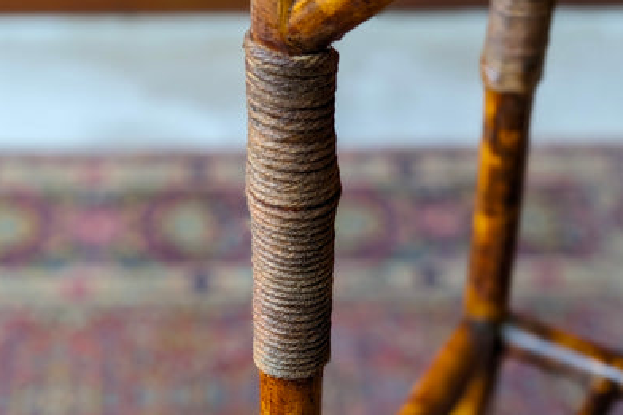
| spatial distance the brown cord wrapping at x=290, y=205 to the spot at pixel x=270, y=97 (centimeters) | 5.8 |
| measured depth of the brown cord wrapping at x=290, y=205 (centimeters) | 100.6 |
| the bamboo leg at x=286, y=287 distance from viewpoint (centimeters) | 103.8 |
